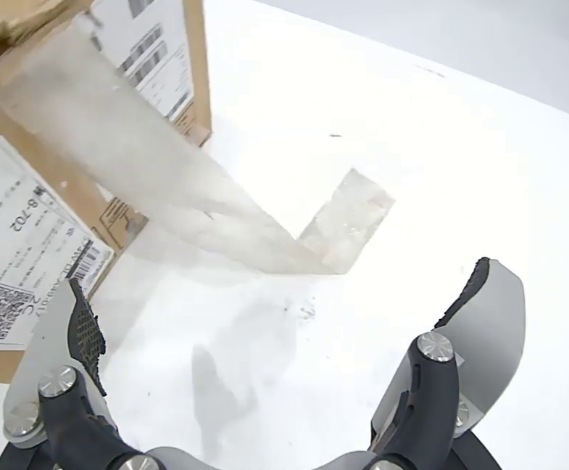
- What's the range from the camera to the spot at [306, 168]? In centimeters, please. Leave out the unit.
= 30.8
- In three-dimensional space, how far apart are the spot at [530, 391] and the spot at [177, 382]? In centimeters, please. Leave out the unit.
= 25.1
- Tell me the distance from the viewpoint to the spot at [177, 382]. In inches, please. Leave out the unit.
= 8.7
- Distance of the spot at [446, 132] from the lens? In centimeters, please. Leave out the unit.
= 34.8
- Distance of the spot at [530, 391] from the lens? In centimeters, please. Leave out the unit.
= 24.5
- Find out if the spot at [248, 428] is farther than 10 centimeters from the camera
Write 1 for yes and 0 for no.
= 1
